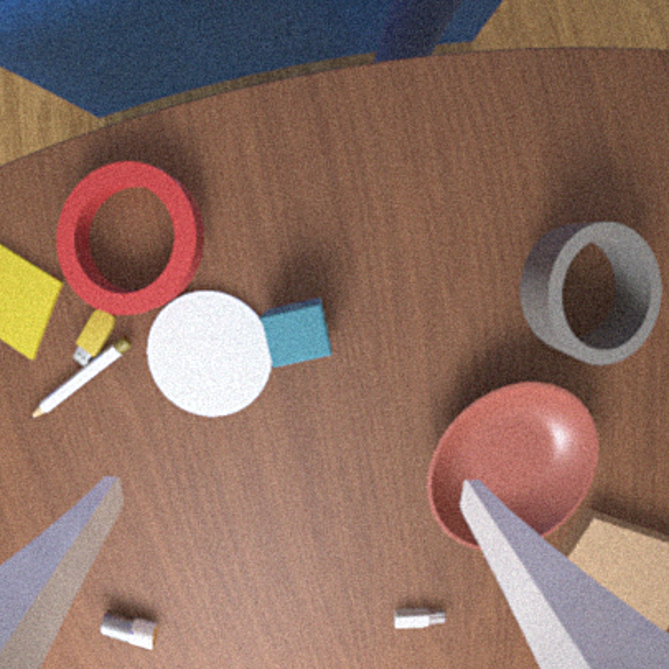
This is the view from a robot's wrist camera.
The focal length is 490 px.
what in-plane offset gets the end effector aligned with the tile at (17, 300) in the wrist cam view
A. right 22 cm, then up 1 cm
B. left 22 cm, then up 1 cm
B.

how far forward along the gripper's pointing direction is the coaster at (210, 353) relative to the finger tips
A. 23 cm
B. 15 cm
A.

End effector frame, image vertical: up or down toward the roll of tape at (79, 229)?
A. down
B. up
B.

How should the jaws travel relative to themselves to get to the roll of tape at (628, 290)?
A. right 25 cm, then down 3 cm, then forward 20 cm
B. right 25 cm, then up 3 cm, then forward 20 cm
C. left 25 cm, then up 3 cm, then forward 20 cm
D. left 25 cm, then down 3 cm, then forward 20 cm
B.

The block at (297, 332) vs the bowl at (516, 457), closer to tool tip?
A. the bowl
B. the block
B.

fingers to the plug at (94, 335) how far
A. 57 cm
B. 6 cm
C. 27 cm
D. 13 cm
C.

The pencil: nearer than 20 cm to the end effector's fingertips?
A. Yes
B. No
B.

